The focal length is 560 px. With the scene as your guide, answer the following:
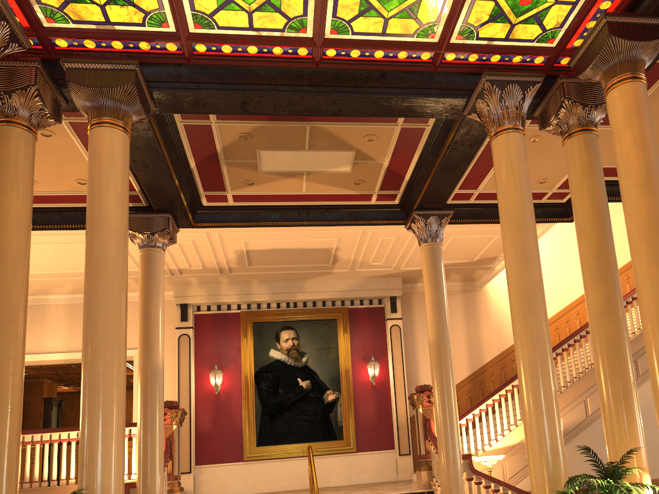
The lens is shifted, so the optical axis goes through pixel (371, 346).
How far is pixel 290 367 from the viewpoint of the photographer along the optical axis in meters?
13.0

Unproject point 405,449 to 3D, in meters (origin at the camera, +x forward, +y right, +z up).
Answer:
(12.97, 0.77, -2.38)

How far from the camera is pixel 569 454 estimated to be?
9960mm

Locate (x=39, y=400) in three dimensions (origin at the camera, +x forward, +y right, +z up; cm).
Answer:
(1444, -860, -139)

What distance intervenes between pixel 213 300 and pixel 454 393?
6724mm

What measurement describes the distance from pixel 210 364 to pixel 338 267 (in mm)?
3655

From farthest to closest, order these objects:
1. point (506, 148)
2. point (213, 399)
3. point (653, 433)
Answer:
point (213, 399) → point (653, 433) → point (506, 148)

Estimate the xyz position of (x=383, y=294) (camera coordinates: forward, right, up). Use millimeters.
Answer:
(13354, 229, 1250)

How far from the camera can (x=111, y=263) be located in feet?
16.0

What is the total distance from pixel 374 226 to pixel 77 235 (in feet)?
17.0

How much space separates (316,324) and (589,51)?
29.5 ft

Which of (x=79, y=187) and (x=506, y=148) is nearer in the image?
(x=506, y=148)

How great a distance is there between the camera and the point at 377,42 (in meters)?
5.50

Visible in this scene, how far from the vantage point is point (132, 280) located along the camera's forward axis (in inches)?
481

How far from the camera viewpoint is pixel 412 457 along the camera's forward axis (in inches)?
524

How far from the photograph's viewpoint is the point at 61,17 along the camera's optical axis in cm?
491

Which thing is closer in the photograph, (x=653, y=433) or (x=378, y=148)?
(x=378, y=148)

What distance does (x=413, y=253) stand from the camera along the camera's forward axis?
12.0 m

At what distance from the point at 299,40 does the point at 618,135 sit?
10.3 ft

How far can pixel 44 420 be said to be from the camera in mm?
14433

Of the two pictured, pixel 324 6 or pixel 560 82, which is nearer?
pixel 324 6

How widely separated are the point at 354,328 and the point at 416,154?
6261 millimetres

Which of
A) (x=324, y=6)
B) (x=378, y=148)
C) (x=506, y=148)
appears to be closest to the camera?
(x=324, y=6)
